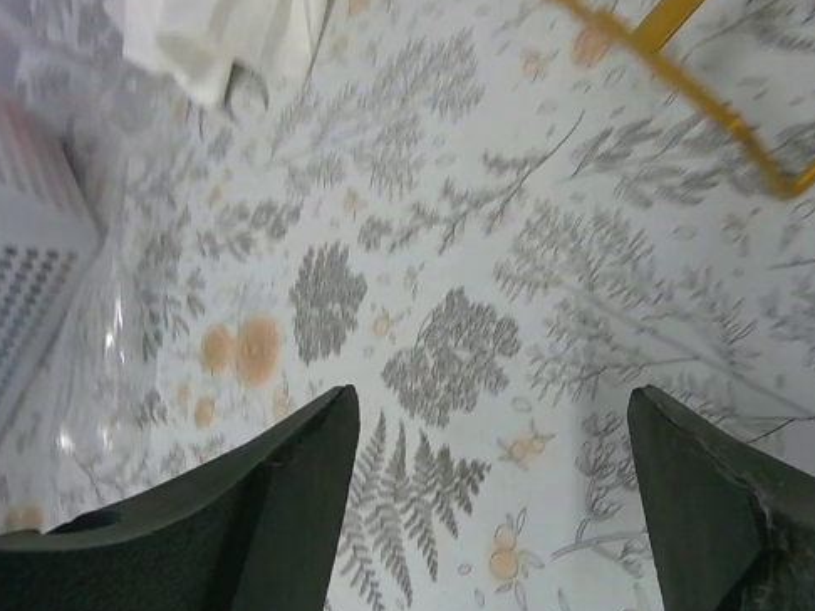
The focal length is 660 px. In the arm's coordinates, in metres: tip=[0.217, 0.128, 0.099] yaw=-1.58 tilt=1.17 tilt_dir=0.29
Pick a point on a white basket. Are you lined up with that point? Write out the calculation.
White basket: pixel (27, 237)
Spot straight below the gripper: (659, 416)
Error right in the image: about -0.417 m
Error up in the image: about 0.132 m
Image right, in the arm's axes = (cos(yaw), sin(yaw)) = (cos(-1.58), sin(-1.58)) = (-0.009, -1.000)
Image up, in the arm's axes = (-sin(yaw), cos(yaw)) = (1.000, -0.009)
Move = error right * image right + error up * image up = -0.417 * (-0.009, -1.000) + 0.132 * (1.000, -0.009) = (0.136, 0.416) m
Target = tip + move = (0.217, 0.128) + (0.136, 0.416) = (0.353, 0.544) m
Length of the move = sqrt(0.136^2 + 0.416^2) = 0.438 m
Lined up (within 0.02 m)? 0.438 >= 0.02, so no
